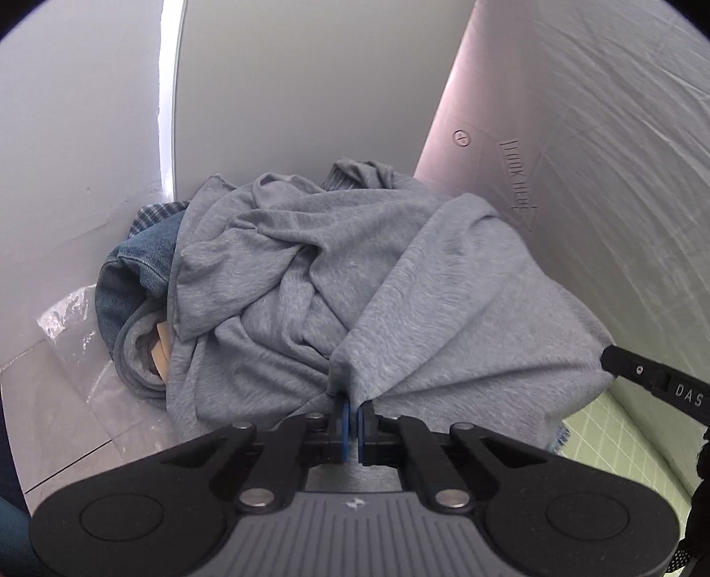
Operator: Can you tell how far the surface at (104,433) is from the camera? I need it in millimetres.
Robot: 215mm.
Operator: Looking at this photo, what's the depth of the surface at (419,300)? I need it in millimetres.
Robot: 167mm.
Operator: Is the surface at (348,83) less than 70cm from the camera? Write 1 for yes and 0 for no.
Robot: 1
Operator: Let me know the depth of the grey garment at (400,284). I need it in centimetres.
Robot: 16.8cm.
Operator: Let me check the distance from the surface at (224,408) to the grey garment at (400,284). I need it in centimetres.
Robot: 12.7cm.
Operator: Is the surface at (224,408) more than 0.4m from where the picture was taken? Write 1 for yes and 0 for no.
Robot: 0
